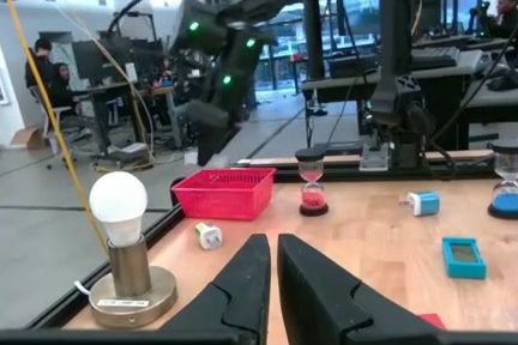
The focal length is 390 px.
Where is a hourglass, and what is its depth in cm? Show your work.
Pixel: (511, 150)
Endpoints: (510, 218), (512, 139)
Span in the image = √((512 − 510)² + (218 − 139)²) = 79 px
Real span ≈ 10.3 cm
Depth = focal length × real span ÷ span in the image = 390 × 10.3 ÷ 79 = 50.8 cm
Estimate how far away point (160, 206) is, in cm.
311.7
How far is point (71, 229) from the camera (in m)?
2.909
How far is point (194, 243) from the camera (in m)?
0.575
